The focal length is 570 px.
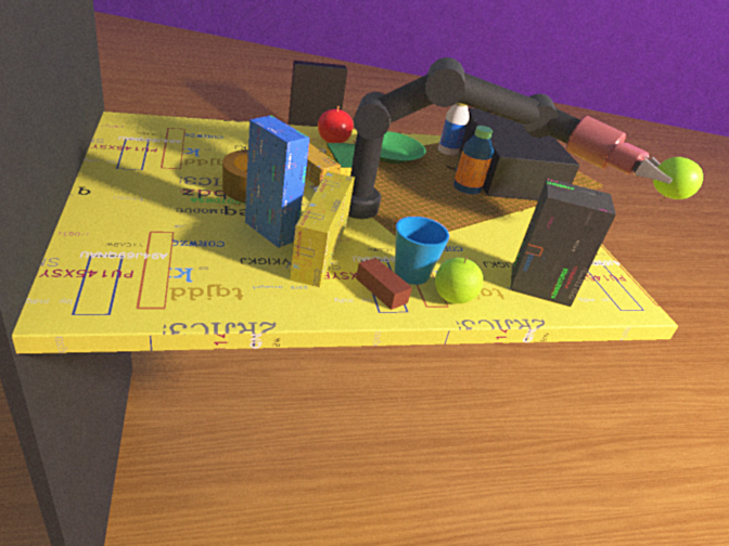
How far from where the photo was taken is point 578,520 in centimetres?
144.5

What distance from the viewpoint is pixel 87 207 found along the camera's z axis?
868 mm

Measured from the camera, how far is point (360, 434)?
1.547 meters

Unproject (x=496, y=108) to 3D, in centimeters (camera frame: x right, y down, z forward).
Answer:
(20.8, -26.0, 90.5)

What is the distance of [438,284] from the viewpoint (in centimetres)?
80.2

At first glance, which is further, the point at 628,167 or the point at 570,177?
the point at 570,177

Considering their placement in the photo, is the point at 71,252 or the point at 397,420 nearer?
the point at 71,252

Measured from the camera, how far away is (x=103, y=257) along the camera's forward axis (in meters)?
0.777

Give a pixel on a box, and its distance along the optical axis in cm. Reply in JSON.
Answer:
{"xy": [275, 179], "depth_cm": 81.0}

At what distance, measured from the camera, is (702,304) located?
2.359 m

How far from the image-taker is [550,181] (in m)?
0.820

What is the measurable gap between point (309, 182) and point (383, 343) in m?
0.406

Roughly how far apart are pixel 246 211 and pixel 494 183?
0.490 metres

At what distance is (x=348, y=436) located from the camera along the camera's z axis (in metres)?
1.537

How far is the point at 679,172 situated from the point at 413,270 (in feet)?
1.404

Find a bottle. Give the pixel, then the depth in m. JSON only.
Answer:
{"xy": [453, 129], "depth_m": 1.221}

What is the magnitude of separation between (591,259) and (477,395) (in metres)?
1.006

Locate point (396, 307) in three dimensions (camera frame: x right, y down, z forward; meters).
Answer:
(0.044, 0.047, 0.791)

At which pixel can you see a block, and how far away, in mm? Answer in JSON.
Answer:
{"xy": [383, 283], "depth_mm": 786}
